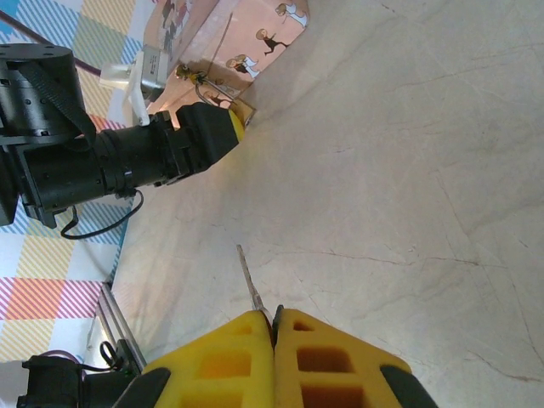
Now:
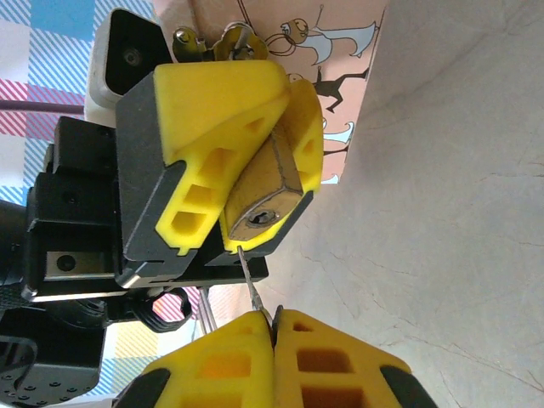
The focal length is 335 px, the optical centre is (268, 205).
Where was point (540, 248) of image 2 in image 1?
[335, 186]
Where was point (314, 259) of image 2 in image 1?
[218, 225]
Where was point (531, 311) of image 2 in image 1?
[331, 217]
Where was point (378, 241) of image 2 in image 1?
[262, 201]
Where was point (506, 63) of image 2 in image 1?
[327, 97]
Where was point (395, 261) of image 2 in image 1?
[271, 211]
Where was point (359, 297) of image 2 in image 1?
[248, 241]
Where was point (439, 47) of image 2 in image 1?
[299, 85]
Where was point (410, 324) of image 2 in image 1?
[278, 246]
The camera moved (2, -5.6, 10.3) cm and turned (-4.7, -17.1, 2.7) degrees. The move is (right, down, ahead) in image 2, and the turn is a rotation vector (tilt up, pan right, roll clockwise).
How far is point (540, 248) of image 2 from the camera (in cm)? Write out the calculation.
In image 1: (335, 186)
Lens distortion: small
Without the rotation = (335, 186) rotated by (4.7, 17.1, -2.7) degrees = (449, 148)
Disparity in y = 148 - 248 = -100 px
Pixels from centre = 148 - 205 = -57 px
Depth = (focal length * move down - pixels from centre * move ahead) / disparity = (335 * (-5.6) - (-57) * 10.3) / (-100) = (-1876 - (-587.1)) / (-100) = -1288.9 / (-100) = 12.9 cm
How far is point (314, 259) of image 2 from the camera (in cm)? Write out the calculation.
In image 1: (218, 225)
Lens distortion: small
Without the rotation = (218, 225) rotated by (4.7, 17.1, -2.7) degrees = (319, 197)
Disparity in y = 197 - 259 = -62 px
Pixels from centre = 197 - 205 = -8 px
Depth = (focal length * move down - pixels from centre * move ahead) / disparity = (335 * (-5.6) - (-8) * 10.3) / (-62) = (-1876 - (-82.4)) / (-62) = -1793.6 / (-62) = 28.9 cm
